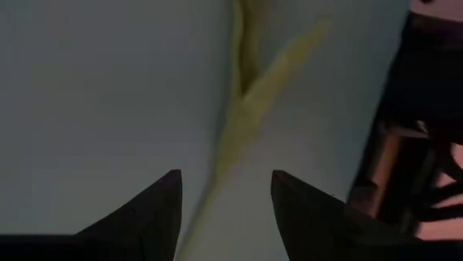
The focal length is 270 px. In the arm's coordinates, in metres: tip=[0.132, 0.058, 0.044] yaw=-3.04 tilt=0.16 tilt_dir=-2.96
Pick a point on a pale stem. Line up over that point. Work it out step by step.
Pale stem: at (238, 125)
Going straight down, the gripper lands at: (208, 138)
Error right in the image: about 0.018 m
Error up in the image: about 0.007 m
Image right, in the arm's axes = (cos(yaw), sin(yaw)) = (cos(-3.04), sin(-3.04)) = (-0.995, -0.101)
Image up, in the arm's axes = (-sin(yaw), cos(yaw)) = (0.101, -0.995)
Move = error right * image right + error up * image up = 0.018 * (-0.995, -0.101) + 0.007 * (0.101, -0.995) = (-0.017, -0.009) m
Target = tip + move = (0.132, 0.058) + (-0.017, -0.009) = (0.115, 0.049) m
Length of the move = sqrt((-0.017)^2 + (-0.009)^2) = 0.019 m
Already lined up (within 0.02 m)? 0.019 < 0.02, so yes
